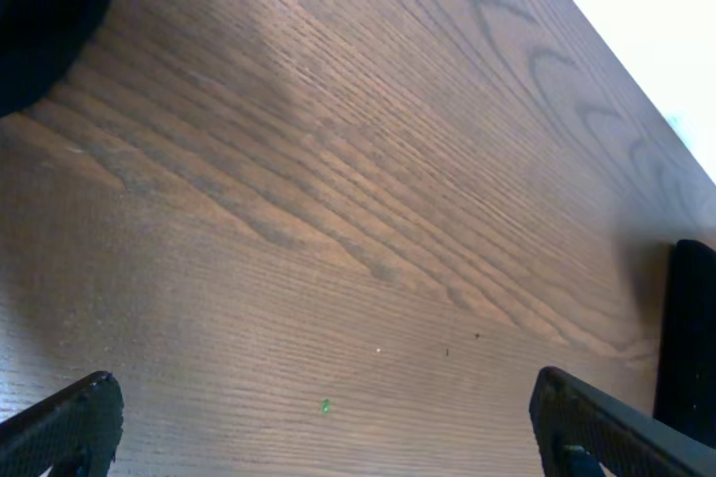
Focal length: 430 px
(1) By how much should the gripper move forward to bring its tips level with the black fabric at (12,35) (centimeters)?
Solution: Estimated 10.3 centimeters.
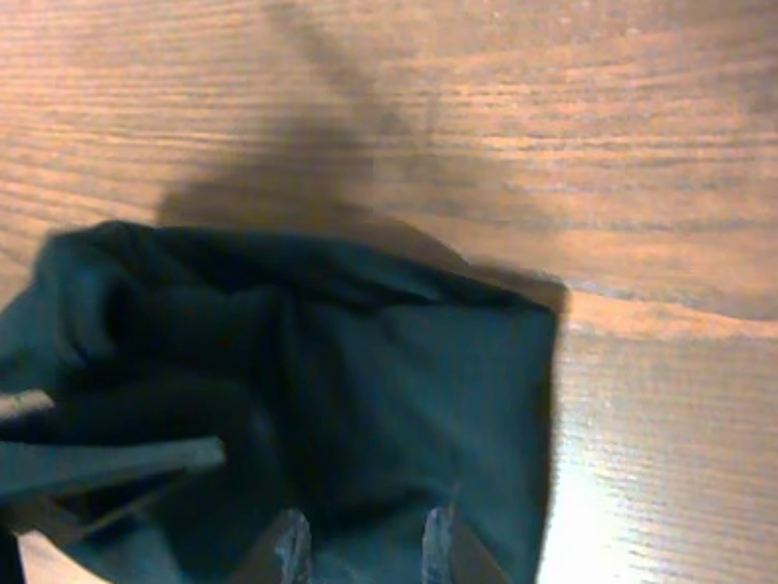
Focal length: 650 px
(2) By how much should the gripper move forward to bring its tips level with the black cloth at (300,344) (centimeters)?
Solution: Estimated 21.9 centimeters.
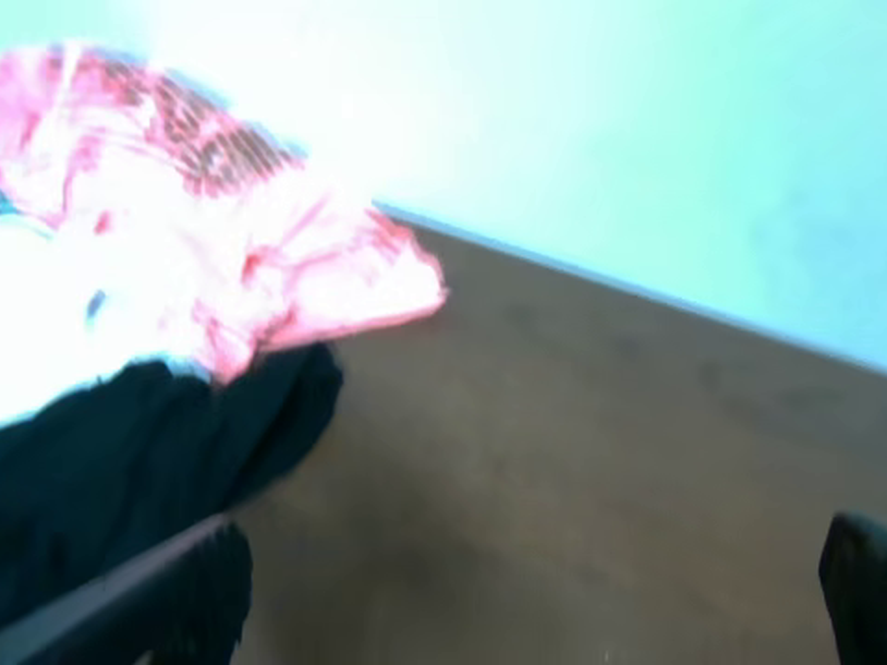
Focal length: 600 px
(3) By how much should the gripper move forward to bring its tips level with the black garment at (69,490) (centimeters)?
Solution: Estimated 16.2 centimeters.
